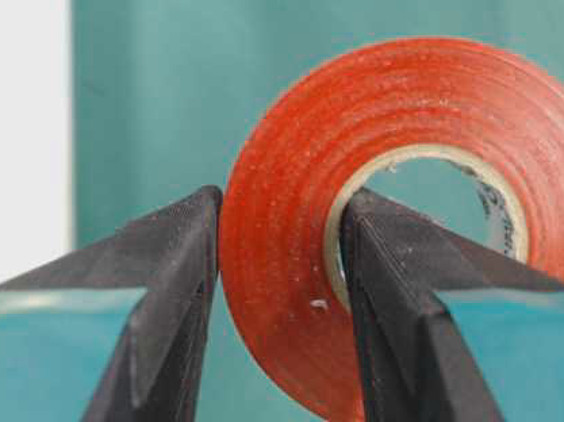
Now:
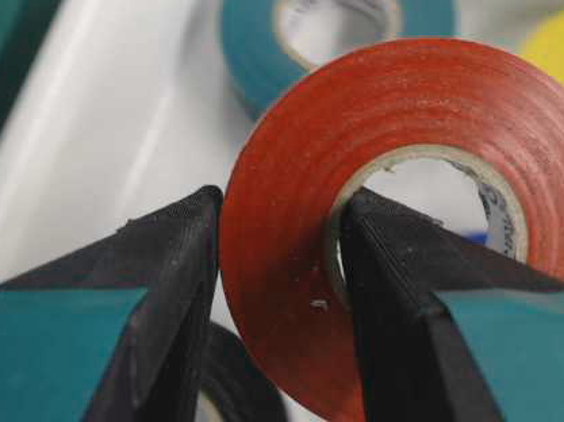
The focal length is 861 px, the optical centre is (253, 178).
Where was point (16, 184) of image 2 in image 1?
out of view
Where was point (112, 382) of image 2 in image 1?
on the gripper
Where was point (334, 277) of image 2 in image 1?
moved
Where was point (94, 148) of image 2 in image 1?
out of view
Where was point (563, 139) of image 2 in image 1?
moved
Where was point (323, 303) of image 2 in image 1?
moved
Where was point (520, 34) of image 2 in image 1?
out of view
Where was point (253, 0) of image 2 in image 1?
out of view
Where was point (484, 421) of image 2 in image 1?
on the gripper
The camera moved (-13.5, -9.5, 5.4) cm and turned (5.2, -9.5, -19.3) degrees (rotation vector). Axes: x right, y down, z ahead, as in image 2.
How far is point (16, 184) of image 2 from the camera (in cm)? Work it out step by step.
Match in image 1: out of view, so can't triangulate
Estimated depth ≈ 22.1 cm
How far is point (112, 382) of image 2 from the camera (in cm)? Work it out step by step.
Match in image 1: it moves with the camera, so can't triangulate
Estimated depth ≈ 8.4 cm
